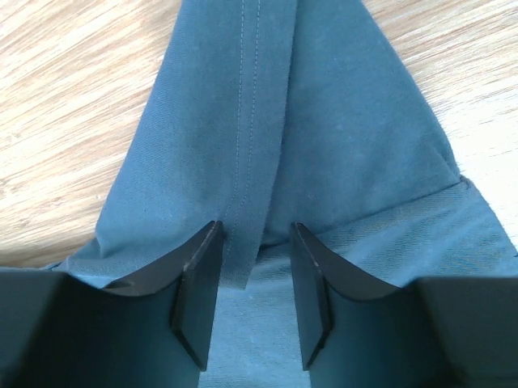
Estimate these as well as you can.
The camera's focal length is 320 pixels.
Q1. What forward distance along the approach axis separates the fingertips from the cloth located at (285, 116) (metres)?
A1. 0.031 m

Q2. how far left or right do the fingers have to go to be in line with the cloth located at (285, 116)
Report lengths in metres.
A2. right: 0.013 m

